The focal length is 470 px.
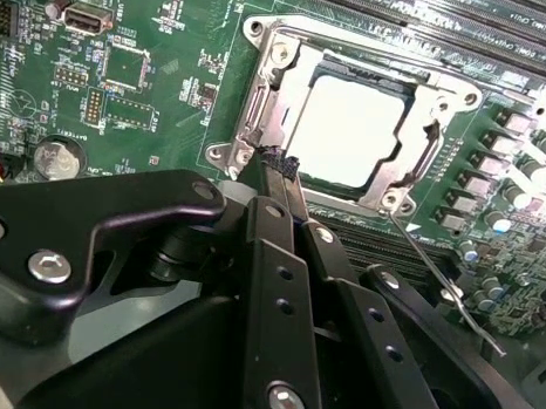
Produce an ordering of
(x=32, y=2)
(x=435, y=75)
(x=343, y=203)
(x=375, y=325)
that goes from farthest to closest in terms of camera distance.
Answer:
1. (x=343, y=203)
2. (x=435, y=75)
3. (x=32, y=2)
4. (x=375, y=325)

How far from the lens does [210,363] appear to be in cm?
7.4

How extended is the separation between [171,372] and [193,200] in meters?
0.044

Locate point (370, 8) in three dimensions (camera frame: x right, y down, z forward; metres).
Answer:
(0.036, -0.073, 0.175)

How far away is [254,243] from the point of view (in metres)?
0.101

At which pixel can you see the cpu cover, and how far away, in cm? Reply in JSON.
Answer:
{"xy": [410, 182], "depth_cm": 21.2}

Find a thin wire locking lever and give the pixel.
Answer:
(446, 280)

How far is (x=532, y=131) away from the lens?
0.692 ft

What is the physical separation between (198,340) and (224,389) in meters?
0.010

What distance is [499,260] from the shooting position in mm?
249

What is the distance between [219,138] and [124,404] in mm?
152

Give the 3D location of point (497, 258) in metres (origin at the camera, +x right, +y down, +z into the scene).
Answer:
(0.115, 0.028, 0.248)

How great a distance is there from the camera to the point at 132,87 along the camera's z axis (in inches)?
7.37

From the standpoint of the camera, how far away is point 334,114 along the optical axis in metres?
0.191

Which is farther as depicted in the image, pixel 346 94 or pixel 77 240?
pixel 346 94

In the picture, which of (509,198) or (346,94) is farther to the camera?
(509,198)

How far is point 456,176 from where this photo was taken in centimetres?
22.0

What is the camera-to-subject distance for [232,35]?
0.179 m

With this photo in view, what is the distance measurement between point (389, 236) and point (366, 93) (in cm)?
7.9
